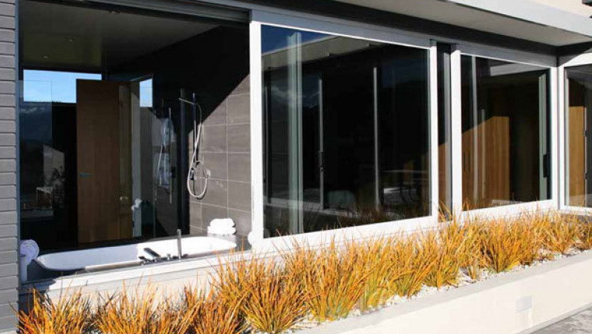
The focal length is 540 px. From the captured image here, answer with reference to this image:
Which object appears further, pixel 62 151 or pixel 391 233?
pixel 62 151

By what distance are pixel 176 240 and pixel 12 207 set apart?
7.49ft

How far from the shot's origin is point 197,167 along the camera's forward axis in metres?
6.59

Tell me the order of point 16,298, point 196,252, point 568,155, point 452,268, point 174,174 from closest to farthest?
point 16,298
point 452,268
point 196,252
point 174,174
point 568,155

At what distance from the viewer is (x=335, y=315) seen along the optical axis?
3536 millimetres

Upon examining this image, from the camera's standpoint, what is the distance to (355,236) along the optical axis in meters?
5.76

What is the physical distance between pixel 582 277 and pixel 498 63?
351 cm

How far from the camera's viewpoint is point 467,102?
282 inches

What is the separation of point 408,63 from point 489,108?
1833 millimetres

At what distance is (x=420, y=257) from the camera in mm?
4390

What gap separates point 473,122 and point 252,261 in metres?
4.61

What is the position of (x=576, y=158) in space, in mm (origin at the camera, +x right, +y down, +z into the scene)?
(4375, -137, 8889)

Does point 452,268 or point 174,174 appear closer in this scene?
point 452,268

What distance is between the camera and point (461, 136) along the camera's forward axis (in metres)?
7.02

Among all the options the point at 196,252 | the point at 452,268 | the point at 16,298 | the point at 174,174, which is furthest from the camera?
the point at 174,174

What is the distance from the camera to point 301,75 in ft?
17.1

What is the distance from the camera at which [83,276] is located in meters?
3.73

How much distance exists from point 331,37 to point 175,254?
104 inches

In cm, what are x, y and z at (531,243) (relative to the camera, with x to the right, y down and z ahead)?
(216, 70, 523)

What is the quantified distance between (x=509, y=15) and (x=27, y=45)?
5.93 metres

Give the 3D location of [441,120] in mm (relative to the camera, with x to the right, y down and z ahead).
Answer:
(1783, -571, 6834)

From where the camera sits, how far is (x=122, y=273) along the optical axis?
154 inches

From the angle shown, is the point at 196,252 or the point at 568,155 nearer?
the point at 196,252
